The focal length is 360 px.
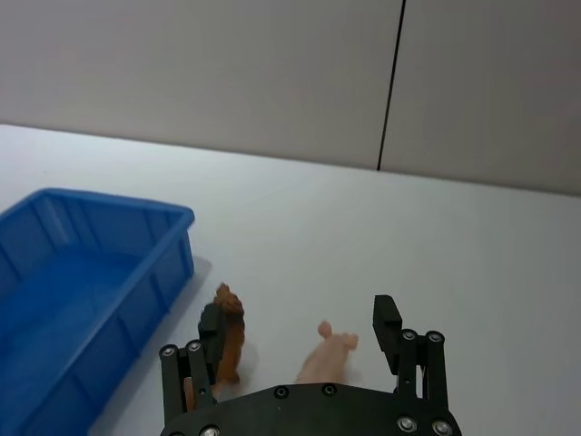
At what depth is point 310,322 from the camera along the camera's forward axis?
32.2cm

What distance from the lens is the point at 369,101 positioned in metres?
0.50

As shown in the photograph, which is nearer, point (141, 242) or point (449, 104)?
point (141, 242)

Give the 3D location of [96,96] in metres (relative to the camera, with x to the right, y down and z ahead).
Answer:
(-0.331, -0.210, 0.612)

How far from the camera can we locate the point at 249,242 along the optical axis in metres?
0.41

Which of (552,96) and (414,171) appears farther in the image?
(414,171)

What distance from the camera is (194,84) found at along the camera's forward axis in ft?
1.83

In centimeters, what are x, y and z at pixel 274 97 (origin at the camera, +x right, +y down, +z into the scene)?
(-2.1, -18.2, 53.6)

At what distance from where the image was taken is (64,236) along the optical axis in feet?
1.28

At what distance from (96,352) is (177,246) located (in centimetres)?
11.7

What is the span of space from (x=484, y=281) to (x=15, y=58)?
0.79m

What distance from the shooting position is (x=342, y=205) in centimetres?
47.2

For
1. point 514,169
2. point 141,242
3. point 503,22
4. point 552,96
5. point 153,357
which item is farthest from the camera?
point 514,169

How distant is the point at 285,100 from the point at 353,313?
0.34 metres

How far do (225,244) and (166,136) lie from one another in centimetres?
31.0

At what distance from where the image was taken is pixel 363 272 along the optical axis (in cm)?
37.3

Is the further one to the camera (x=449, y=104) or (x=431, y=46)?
(x=449, y=104)

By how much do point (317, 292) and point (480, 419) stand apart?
0.16 metres

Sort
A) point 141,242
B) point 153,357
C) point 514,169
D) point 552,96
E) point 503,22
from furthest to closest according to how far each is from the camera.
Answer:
1. point 514,169
2. point 552,96
3. point 503,22
4. point 141,242
5. point 153,357

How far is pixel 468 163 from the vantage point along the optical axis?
505 millimetres

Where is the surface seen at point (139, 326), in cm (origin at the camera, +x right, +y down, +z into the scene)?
(-12.0, 8.7, 28.6)

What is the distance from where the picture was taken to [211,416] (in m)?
0.10

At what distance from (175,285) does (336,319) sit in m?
0.15
